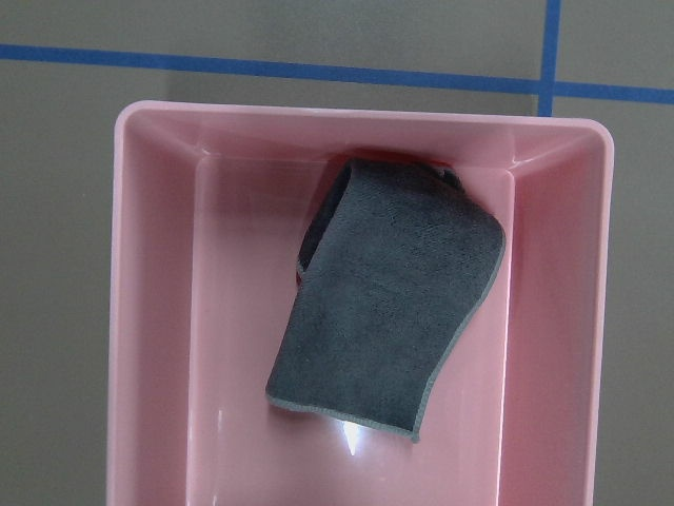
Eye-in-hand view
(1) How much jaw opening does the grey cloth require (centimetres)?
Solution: 11.3 cm
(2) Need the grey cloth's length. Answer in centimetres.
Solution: 17.2 cm
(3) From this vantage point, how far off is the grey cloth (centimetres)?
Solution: 30.5 cm
